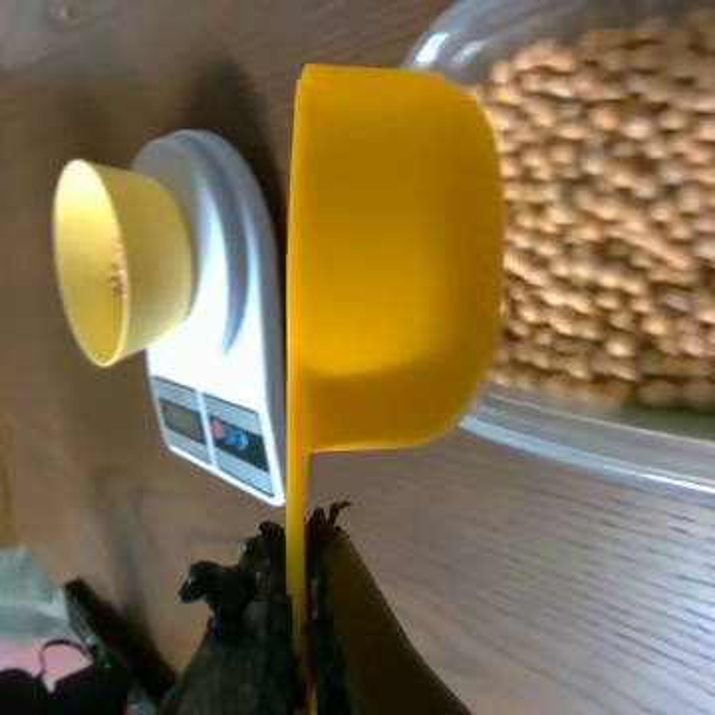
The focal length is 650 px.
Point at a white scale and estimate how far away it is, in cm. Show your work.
Pixel: (217, 360)
Opposite edges: (198, 133), (226, 479)
Size in pixels = √((226 - 198)² + (479 - 133)²) = 347 px
Physical size ≈ 21.5 cm
Depth = focal length · physical size / size in pixels = 650 · 21.5 / 347 = 40.3 cm
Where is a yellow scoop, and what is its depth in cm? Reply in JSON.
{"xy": [394, 249], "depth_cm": 9.8}
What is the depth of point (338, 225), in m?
0.096
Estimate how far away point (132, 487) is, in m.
0.612
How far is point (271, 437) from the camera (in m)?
0.365
